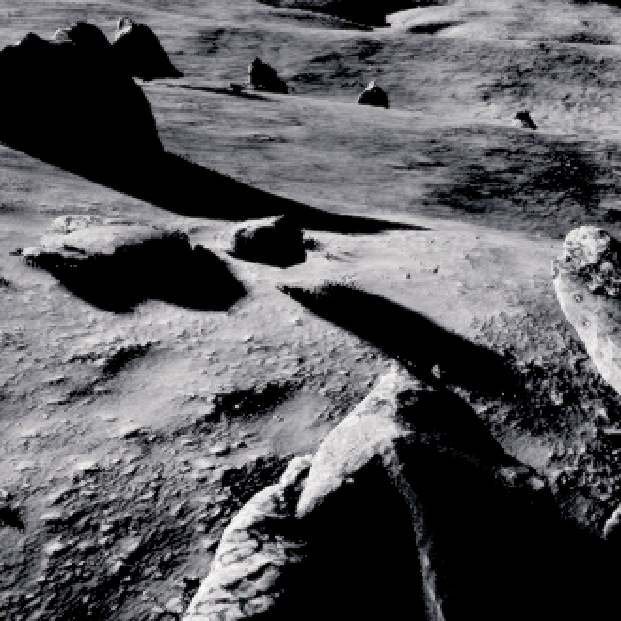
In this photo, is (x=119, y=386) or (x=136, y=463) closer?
(x=136, y=463)

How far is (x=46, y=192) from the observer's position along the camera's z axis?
343 inches

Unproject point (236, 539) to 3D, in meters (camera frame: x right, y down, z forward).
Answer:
(-0.26, 0.84, 2.17)

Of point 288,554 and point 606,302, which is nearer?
point 288,554

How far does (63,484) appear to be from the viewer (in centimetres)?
312

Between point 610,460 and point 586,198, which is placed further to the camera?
point 586,198

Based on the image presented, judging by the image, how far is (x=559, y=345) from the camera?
17.8 feet

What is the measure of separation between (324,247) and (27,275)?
3.41 metres

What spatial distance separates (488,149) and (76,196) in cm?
1717

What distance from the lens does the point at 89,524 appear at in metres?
2.90

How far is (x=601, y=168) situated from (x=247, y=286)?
827 inches

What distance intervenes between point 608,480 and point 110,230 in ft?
16.7

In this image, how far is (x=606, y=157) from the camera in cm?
2511

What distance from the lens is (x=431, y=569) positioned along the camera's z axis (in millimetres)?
2151

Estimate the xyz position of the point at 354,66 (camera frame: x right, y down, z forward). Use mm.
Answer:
(5446, -26623, 70940)

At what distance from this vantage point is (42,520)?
2.91 metres

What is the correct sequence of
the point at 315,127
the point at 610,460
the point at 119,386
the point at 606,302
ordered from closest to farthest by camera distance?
the point at 610,460, the point at 119,386, the point at 606,302, the point at 315,127

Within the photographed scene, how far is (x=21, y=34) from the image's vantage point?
6835cm

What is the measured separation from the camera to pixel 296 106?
81.7 ft

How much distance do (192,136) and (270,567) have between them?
616 inches

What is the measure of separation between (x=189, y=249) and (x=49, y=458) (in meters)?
3.73

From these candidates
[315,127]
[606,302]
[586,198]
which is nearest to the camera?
[606,302]

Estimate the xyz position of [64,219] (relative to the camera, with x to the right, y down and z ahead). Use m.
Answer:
(-2.57, -0.92, 7.17)
